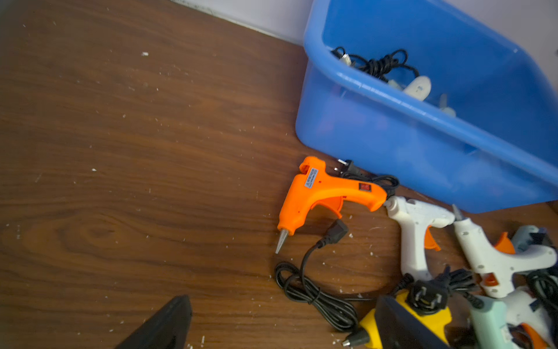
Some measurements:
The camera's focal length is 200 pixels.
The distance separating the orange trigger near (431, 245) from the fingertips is 266 mm.
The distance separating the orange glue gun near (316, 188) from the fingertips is 149 mm.
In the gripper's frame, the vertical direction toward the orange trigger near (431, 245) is down.
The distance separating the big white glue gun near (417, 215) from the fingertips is 254 mm.
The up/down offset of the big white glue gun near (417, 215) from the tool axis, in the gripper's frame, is 63 mm down.
